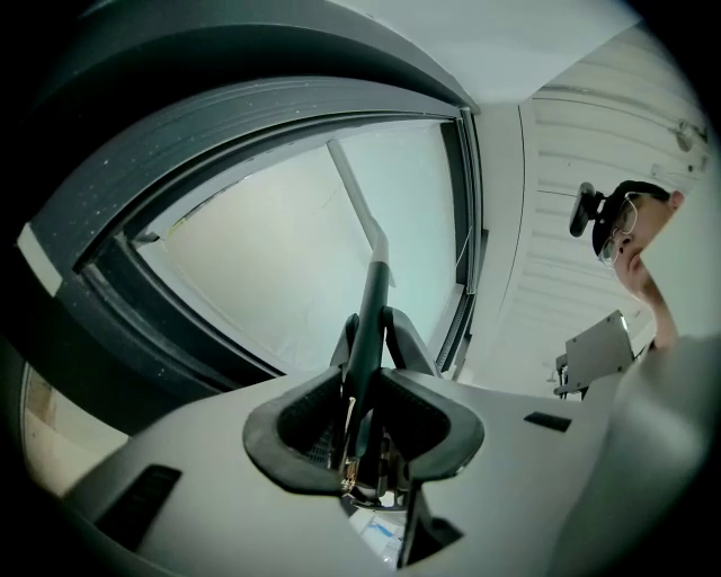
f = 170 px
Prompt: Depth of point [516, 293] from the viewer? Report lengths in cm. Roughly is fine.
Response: The depth is 147 cm.

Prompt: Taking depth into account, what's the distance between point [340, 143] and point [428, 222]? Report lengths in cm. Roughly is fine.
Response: I'd say 34 cm.

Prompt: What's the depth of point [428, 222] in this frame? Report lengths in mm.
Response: 453 mm.

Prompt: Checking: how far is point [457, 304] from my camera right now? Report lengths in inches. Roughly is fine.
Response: Maybe 31 in.

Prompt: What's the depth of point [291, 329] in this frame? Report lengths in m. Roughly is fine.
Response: The camera is 0.20 m from point [291, 329].

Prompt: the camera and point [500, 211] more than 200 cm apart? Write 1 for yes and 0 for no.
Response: 0

